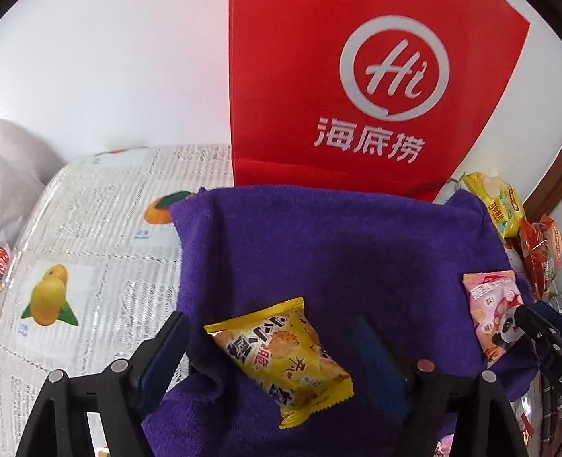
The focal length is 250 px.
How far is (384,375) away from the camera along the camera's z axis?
2.87 inches

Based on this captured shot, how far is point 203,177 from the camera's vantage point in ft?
0.868

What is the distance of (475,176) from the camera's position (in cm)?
27.8

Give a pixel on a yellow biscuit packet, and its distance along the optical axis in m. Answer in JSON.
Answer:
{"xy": [280, 357], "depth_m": 0.112}

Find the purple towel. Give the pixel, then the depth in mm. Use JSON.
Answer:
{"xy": [337, 252], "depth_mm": 212}

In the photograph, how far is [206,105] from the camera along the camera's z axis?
26.4 centimetres

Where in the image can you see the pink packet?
[493,316]

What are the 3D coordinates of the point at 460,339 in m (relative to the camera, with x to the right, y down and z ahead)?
(0.173, 0.101, 0.172)

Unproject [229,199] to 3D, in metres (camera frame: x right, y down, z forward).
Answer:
(-0.042, -0.024, 0.197)

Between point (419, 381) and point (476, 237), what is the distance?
0.857 ft

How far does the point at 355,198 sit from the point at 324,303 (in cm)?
9.8

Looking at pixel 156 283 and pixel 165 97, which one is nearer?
pixel 156 283

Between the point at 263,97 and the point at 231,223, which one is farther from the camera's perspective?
the point at 231,223

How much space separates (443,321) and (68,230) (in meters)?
0.393

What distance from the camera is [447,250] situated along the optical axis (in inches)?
9.12

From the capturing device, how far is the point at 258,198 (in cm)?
20.3

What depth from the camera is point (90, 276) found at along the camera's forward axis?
17.2 cm

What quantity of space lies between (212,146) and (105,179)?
145 millimetres

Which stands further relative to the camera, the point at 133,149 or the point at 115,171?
the point at 133,149

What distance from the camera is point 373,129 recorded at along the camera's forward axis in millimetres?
173
